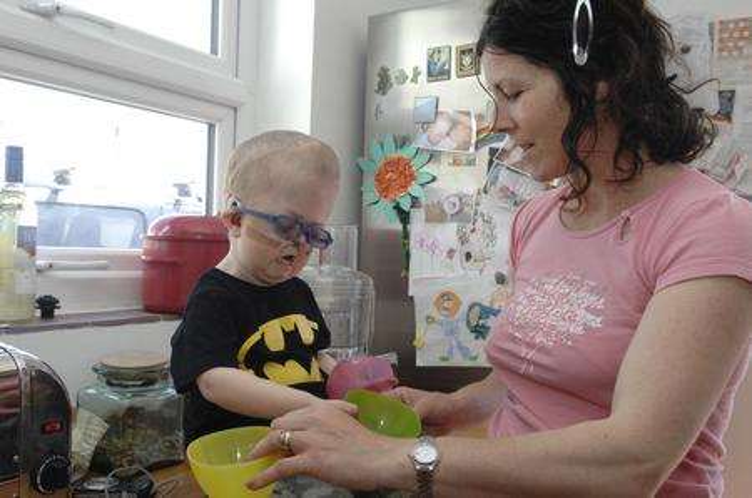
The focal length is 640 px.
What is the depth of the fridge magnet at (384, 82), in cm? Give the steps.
Endpoints: (386, 66), (383, 95)
Real size ~ 7.6 cm
Apparent size = sqrt((386 - 383)**2 + (95 - 66)**2) = 29 px
Depth = focal length * real size / apparent size = 640 * 7.6 / 29 = 167.7 cm
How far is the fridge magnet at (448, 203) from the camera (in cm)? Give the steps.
Endpoints: (422, 203), (474, 203)
Real size ~ 12.1 cm
Apparent size = 474 - 422 = 52 px
Depth = focal length * real size / apparent size = 640 * 12.1 / 52 = 148.9 cm
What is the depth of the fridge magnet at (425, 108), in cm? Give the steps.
Endpoints: (425, 95), (425, 123)
Real size ~ 6.7 cm
Apparent size = 123 - 95 = 28 px
Depth = focal length * real size / apparent size = 640 * 6.7 / 28 = 153.1 cm
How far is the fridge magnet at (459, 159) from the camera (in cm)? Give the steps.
Endpoints: (441, 158), (476, 158)
Real size ~ 8.3 cm
Apparent size = 476 - 441 = 35 px
Depth = focal length * real size / apparent size = 640 * 8.3 / 35 = 151.8 cm
